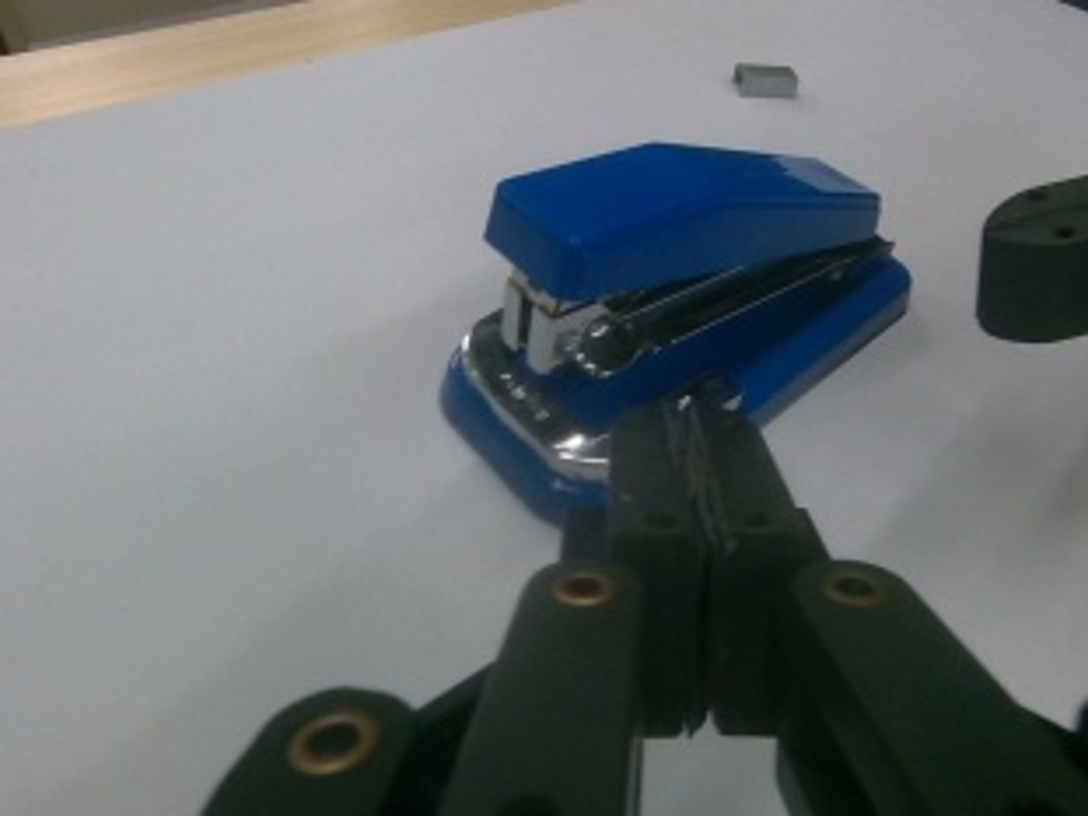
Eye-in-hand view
Hey, the place where the blue top cover located at (631, 218) is: how would the stapler located at (729, 309) have to move to get there, in the camera's left/right, up/down and forward/back? In metres, please.
Answer:
left: 0.024 / up: 0.010 / back: 0.040
Is the blue top cover located at (631, 218) too wide for the jaws at an opening of 0.038 m? Write 1 for yes and 0 for no.
Answer:
0
